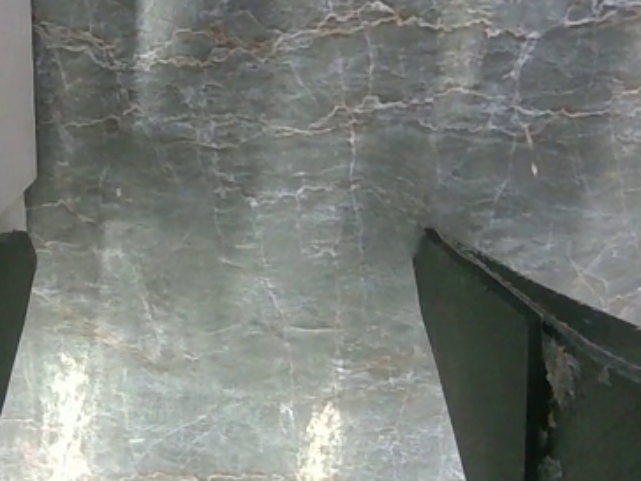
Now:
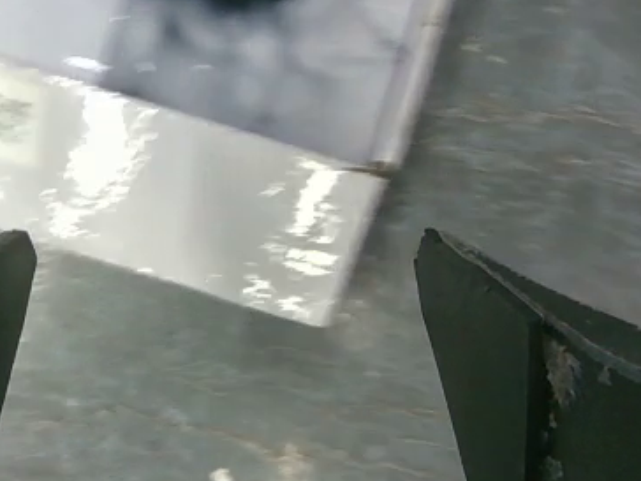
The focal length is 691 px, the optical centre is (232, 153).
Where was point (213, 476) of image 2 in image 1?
out of view
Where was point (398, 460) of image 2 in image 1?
out of view
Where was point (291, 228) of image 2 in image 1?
out of view
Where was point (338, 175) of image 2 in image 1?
out of view
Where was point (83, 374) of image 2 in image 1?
out of view
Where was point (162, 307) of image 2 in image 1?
out of view
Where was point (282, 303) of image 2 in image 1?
out of view
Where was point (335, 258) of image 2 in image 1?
out of view
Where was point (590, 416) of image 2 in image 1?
on the gripper
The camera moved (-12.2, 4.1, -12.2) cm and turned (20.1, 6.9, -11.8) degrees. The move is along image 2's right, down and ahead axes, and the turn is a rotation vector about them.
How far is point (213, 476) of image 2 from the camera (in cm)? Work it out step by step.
In image 1: out of view, so can't triangulate
Depth by eye ≈ 27.0 cm
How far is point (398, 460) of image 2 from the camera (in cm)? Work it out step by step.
In image 1: out of view, so can't triangulate
Depth by eye ≈ 26.5 cm
